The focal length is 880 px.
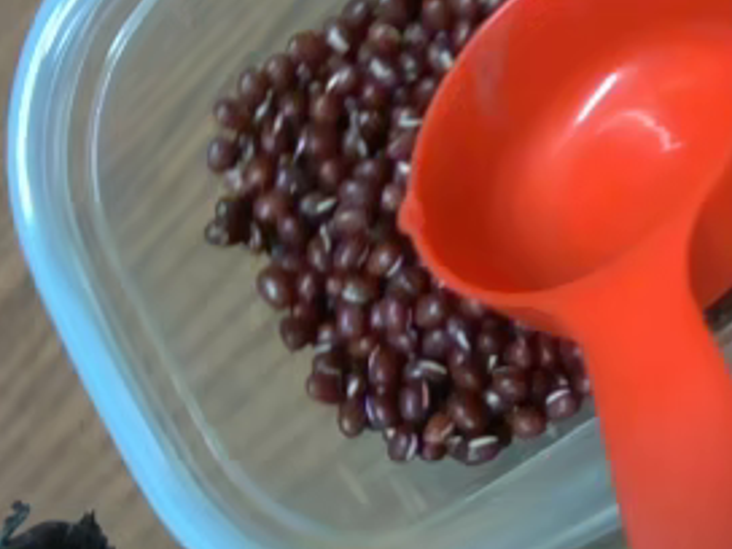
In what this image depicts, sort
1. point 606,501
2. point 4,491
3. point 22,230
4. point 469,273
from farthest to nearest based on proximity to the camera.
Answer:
point 4,491, point 22,230, point 469,273, point 606,501

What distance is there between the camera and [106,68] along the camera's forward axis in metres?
0.155

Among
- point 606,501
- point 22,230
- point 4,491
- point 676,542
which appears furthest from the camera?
point 4,491

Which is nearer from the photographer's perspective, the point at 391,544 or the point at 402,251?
the point at 391,544

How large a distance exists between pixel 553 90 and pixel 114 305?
0.268ft

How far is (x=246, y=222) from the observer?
0.178 m

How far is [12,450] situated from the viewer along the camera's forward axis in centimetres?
27.6

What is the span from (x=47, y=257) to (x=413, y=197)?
59mm

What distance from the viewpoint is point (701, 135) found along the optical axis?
13.7 cm

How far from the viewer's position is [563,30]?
146 millimetres

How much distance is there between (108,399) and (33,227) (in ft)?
0.101

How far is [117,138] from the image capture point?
252mm

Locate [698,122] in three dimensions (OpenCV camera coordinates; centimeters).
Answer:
(5.5, -2.5, 13.7)

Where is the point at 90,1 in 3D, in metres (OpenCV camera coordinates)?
(-0.042, -0.043, 0.148)

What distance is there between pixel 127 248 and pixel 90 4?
11.0cm

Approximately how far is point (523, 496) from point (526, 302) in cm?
2.5

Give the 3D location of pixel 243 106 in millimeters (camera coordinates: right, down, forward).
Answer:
(-23, -33, 177)

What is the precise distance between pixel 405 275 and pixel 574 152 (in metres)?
0.039

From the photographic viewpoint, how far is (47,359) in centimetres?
26.8

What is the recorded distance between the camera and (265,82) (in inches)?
6.91

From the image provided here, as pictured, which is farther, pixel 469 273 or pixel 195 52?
pixel 195 52

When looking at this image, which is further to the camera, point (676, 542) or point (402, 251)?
point (402, 251)

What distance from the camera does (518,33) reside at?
0.149 meters
